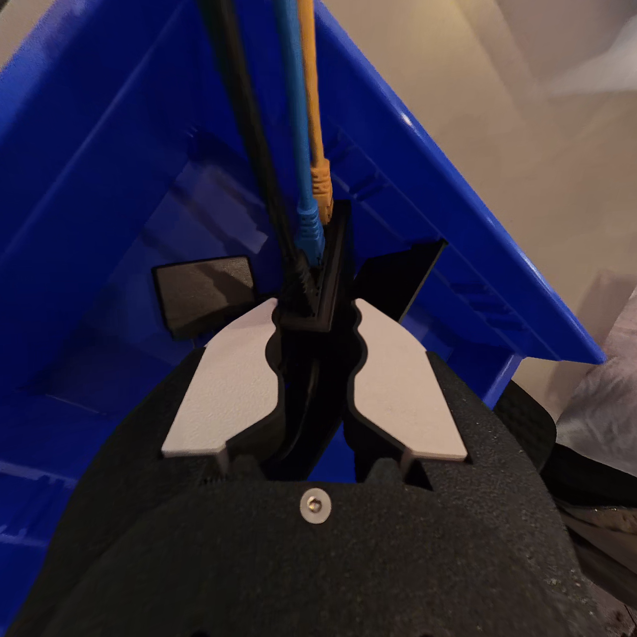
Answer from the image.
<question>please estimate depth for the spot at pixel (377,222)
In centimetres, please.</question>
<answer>Its depth is about 15.4 centimetres.</answer>
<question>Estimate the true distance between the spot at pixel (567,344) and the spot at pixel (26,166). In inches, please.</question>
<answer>Straight line: 10.4 inches.</answer>
